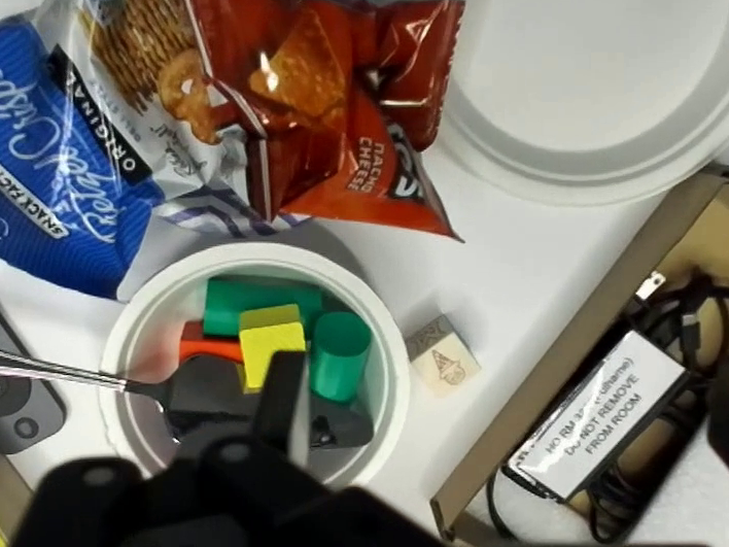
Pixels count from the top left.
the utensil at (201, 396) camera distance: 15.2 in
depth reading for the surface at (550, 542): 18.9 in
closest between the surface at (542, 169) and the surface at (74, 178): the surface at (74, 178)
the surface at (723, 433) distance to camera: 6.1 in
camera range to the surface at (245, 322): 14.7 in
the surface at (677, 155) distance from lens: 16.6 in
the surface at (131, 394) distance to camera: 14.6 in
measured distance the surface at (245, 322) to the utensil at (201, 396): 1.9 in
